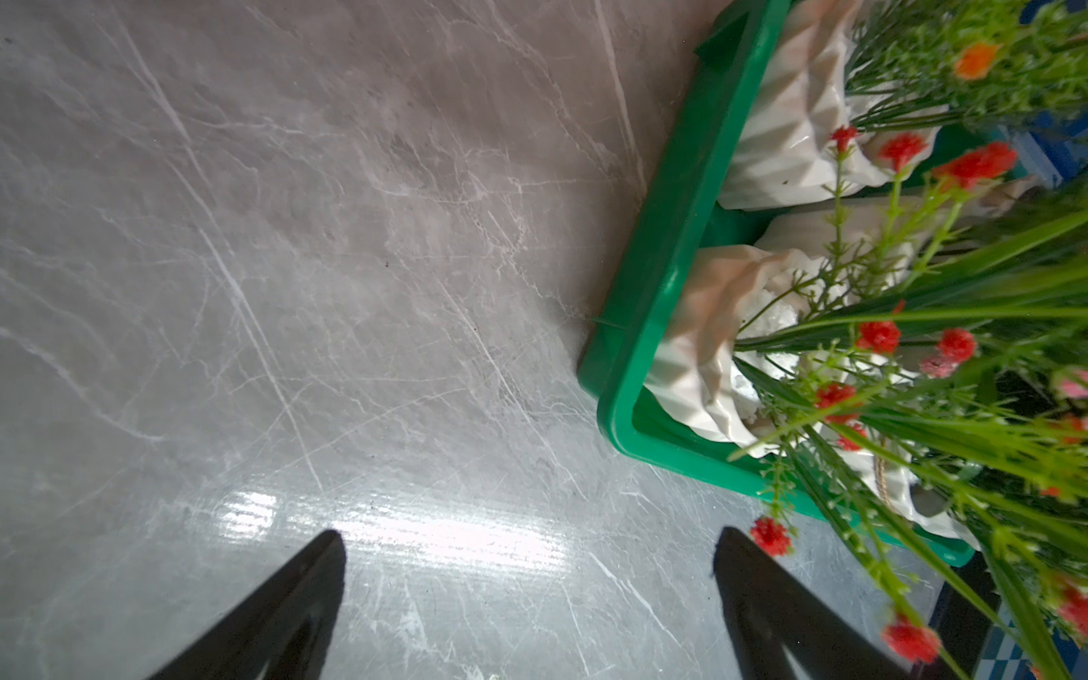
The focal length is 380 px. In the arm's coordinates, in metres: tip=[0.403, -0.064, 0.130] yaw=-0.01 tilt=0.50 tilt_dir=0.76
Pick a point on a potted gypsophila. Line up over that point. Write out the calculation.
Potted gypsophila: at (984, 310)
Where the gripper would land: (453, 408)
Error right in the image ≈ 0.115 m
Error up in the image ≈ 0.055 m
Image right, in the arm's axes = (cos(yaw), sin(yaw)) = (cos(-0.01), sin(-0.01)) = (1.000, -0.010)
Image up, in the arm's axes = (-sin(yaw), cos(yaw)) = (0.010, 1.000)
Move = error right × image right + error up × image up = 0.115 × (1.000, -0.010) + 0.055 × (0.010, 1.000) = (0.116, 0.054) m
New position = tip + move = (0.403, -0.064) + (0.116, 0.054) = (0.519, -0.010) m
Length of the move = √(0.116² + 0.054²) = 0.128 m
Already lined up (within 0.02 m)? 0.128 ≥ 0.02, so no
